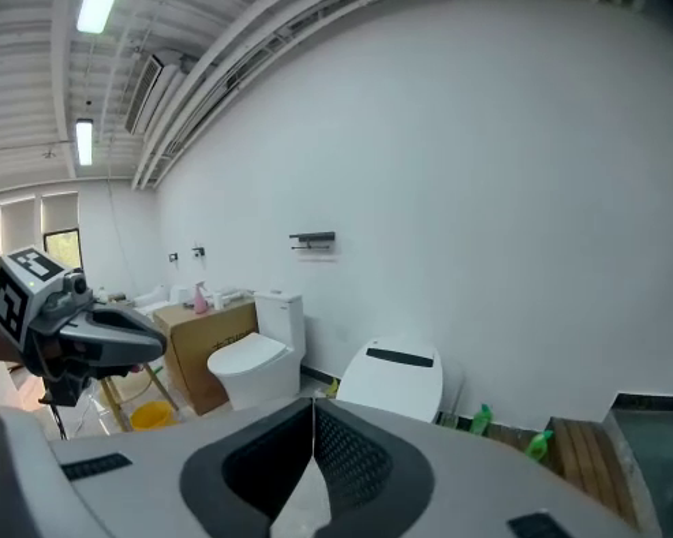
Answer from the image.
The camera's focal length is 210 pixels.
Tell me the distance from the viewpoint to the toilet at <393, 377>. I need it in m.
I'd say 0.77 meters.

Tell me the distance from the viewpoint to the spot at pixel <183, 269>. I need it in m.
I'd say 2.76 meters.

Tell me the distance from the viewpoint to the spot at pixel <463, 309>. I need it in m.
I'd say 0.90 meters.

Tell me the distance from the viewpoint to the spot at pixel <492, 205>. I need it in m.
I'd say 0.80 meters.

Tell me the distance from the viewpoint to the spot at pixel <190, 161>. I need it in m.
I'd say 2.28 meters.

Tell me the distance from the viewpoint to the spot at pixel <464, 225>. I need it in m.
I'd say 0.88 meters.

